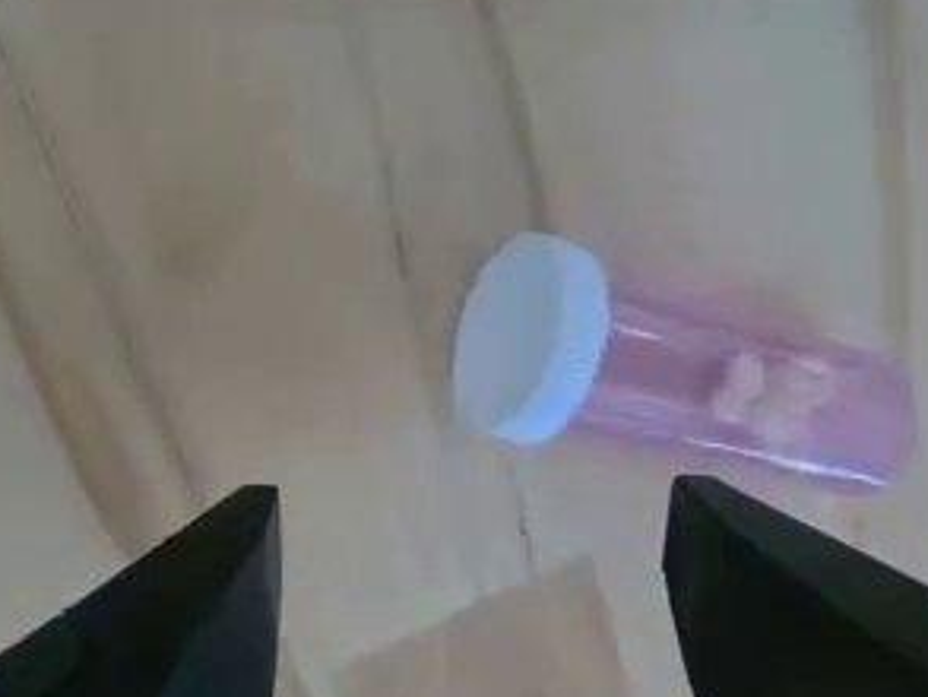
If this photo were flipped left-to-right, would the white cap located at (536, 308) be to the right or left of the pink bottle located at (685, 407)?
Answer:
Right.
To approach the pink bottle located at (685, 407), should a gripper at the image's centre head right or left in the picture?
Answer:
Right.
